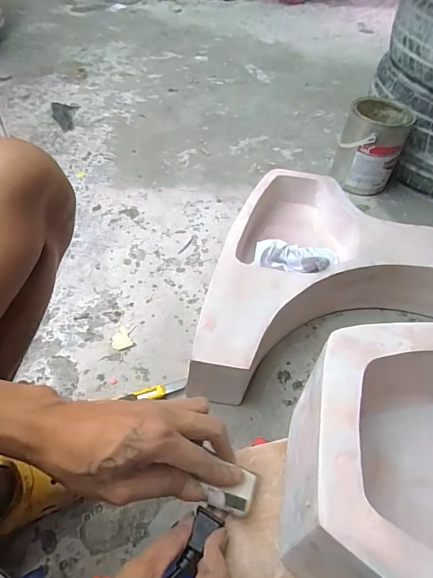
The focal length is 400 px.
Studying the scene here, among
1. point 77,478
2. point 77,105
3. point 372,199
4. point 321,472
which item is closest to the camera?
point 321,472

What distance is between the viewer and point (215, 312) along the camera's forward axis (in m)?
0.650

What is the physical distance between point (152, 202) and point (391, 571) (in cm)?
95.8

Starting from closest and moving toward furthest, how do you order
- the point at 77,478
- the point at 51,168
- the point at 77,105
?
the point at 77,478 < the point at 51,168 < the point at 77,105

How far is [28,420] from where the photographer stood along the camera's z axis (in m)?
0.284

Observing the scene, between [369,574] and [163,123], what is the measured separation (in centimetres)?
137.8

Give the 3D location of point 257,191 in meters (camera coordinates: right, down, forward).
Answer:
(0.092, -0.215, 0.882)

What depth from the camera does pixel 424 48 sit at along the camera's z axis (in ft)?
3.267

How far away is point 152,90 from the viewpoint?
1.544m

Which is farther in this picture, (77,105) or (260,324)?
(77,105)

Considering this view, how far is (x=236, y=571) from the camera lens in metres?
0.312

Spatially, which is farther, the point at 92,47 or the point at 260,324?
the point at 92,47

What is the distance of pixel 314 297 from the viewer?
76.8cm

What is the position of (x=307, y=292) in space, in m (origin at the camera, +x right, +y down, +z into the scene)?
(0.176, 0.007, 0.768)

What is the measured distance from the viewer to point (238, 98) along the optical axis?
1527 millimetres

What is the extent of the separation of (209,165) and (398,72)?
1.925ft

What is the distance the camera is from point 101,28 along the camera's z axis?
1994 mm

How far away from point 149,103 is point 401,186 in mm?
917

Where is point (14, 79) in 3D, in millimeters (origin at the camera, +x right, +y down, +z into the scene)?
(-801, -832, 1576)

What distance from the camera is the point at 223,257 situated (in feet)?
2.430

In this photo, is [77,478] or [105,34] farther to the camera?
[105,34]

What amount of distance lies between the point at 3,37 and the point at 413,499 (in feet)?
7.224

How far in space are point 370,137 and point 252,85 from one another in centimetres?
79.1
